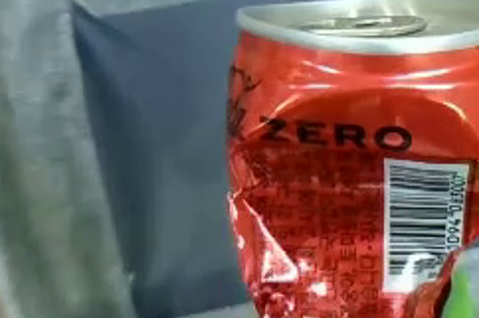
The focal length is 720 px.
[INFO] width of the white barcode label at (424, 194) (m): 0.013
